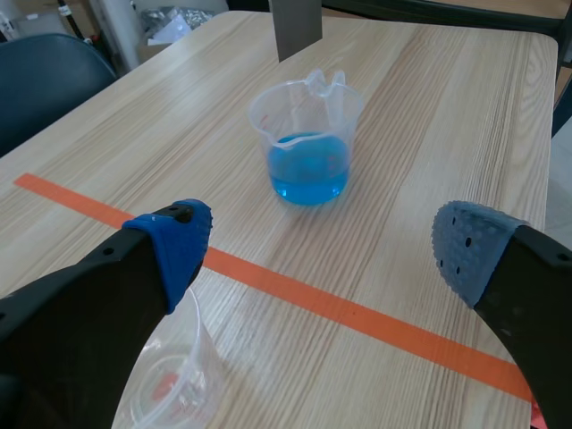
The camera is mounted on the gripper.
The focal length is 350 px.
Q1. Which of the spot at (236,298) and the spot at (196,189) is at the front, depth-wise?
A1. Going with the spot at (236,298).

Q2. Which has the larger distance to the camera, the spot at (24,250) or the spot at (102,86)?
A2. Farther: the spot at (102,86)

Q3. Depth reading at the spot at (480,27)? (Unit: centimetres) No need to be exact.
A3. I'd say 57 centimetres.

